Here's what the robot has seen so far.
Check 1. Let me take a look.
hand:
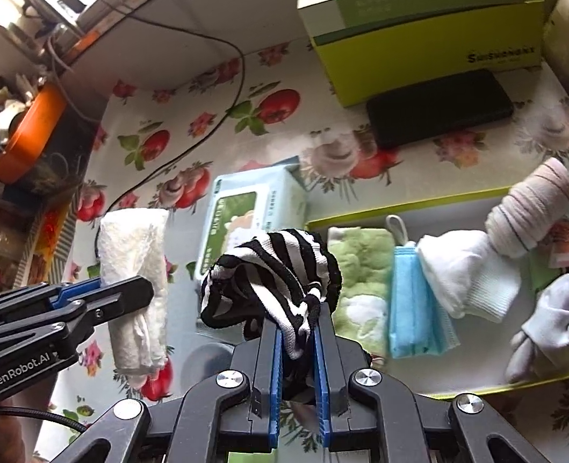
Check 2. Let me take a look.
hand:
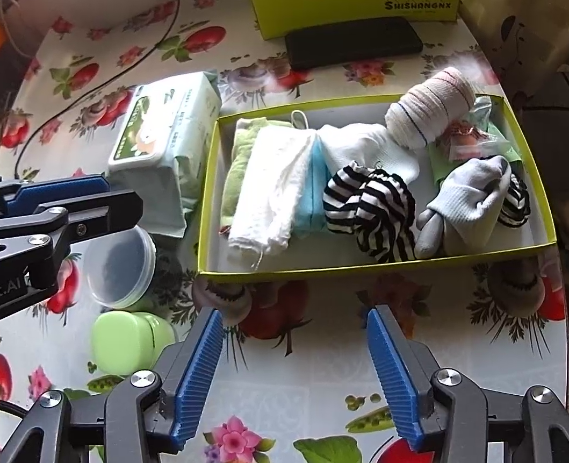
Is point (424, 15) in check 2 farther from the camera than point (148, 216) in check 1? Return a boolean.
true
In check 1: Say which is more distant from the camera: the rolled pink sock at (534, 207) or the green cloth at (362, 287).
the green cloth
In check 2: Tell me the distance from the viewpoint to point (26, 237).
0.081 meters
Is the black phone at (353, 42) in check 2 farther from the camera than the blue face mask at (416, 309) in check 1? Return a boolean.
true
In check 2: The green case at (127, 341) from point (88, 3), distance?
0.635 meters
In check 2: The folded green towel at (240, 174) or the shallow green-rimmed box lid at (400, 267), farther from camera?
the folded green towel
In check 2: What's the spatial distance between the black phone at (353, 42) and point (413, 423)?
0.388 meters
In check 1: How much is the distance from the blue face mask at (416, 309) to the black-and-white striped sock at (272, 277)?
0.144 meters
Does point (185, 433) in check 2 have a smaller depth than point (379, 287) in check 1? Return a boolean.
true
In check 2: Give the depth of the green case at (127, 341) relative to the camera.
0.206 meters
